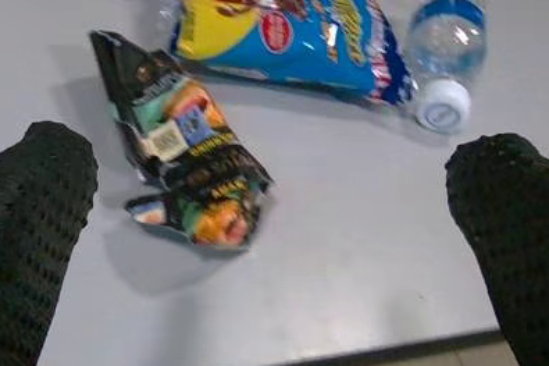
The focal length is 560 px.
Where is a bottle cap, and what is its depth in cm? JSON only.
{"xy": [442, 100], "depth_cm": 32.6}
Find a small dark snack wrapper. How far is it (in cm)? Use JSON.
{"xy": [179, 142], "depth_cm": 25.2}
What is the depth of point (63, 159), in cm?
8.6
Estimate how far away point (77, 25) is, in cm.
33.3
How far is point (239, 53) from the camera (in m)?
0.304
